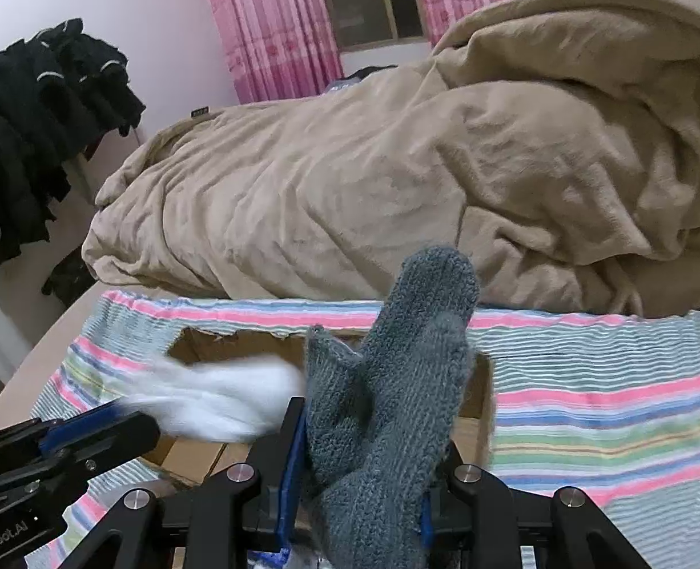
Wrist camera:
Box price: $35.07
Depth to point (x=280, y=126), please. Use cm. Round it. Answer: ~59 cm
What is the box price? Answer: $35.07
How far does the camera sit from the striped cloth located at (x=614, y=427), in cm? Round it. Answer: ~20 cm
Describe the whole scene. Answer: Black gripper parts in the foreground hold a grey knitted glove and a blurred white item near an open cardboard box on a striped sheet. Behind them is a big heap of tan blanket. Dark clothes hang on the left, and pink curtains frame a window at the back.
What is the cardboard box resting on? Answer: A striped cloth
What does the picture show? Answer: A robot gripper holds a grey knitted item over an open cardboard box on a striped sheet, with a blurry white item to the left.
